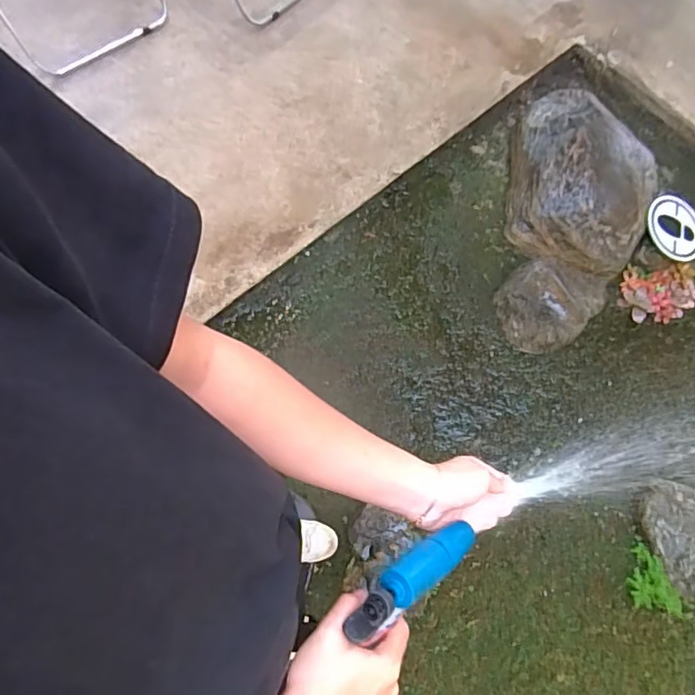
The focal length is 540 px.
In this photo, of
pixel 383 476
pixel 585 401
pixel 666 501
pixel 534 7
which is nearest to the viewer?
pixel 383 476

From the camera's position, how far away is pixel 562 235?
1.337 meters

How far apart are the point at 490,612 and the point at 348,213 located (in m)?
1.039

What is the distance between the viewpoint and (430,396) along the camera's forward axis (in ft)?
4.197

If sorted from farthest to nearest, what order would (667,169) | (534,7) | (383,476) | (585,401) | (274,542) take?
(534,7), (667,169), (585,401), (383,476), (274,542)

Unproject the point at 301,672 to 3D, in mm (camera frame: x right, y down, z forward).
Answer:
(-30, 217, 348)

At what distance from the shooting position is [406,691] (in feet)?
3.243

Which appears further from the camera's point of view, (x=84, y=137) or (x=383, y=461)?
(x=383, y=461)

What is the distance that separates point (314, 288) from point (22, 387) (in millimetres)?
1263

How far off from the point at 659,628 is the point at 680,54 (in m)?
1.615

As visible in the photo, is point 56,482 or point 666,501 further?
point 666,501

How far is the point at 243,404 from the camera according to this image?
35.3 centimetres

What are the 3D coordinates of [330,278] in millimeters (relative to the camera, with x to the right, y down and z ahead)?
(-40, -177, 1433)

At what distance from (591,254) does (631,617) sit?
841 millimetres

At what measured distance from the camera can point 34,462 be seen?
0.563 feet

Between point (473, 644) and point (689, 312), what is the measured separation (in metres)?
0.966

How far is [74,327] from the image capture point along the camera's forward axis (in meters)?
0.200

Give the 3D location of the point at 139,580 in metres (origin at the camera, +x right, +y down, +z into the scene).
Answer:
(-0.081, 0.092, 0.214)

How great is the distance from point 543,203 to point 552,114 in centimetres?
32.5

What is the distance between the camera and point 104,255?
0.259m

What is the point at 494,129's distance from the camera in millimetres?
1592

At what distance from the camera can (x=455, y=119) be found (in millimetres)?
1613

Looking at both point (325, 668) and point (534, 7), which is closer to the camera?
point (325, 668)
